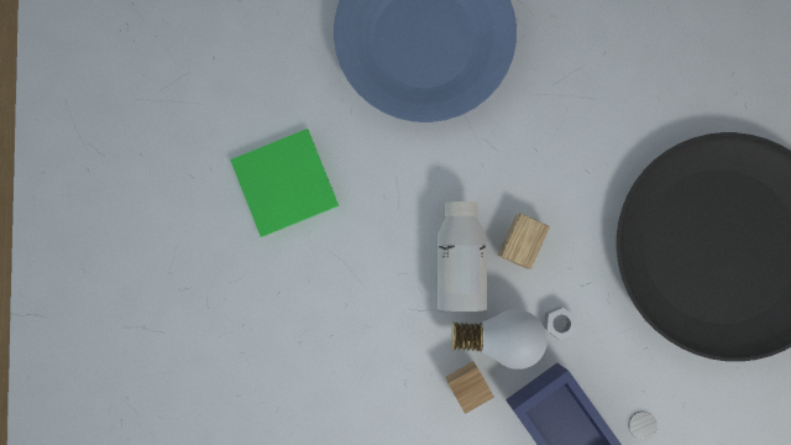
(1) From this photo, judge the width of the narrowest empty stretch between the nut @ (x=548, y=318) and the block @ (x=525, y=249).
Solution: 1.8 in
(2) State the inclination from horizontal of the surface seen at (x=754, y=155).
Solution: 25 degrees
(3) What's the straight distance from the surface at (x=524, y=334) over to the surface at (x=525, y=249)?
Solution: 3.1 in
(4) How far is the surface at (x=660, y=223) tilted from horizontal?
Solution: 0 degrees
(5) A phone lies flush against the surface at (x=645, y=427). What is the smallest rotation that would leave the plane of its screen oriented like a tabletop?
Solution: 0 degrees
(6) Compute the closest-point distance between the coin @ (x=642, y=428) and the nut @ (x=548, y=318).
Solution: 3.7 in
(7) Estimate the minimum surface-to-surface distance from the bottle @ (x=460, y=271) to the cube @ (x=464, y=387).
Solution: 2.0 in
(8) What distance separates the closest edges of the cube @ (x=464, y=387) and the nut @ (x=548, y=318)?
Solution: 2.8 in
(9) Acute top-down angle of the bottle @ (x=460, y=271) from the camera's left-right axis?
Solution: 90 degrees
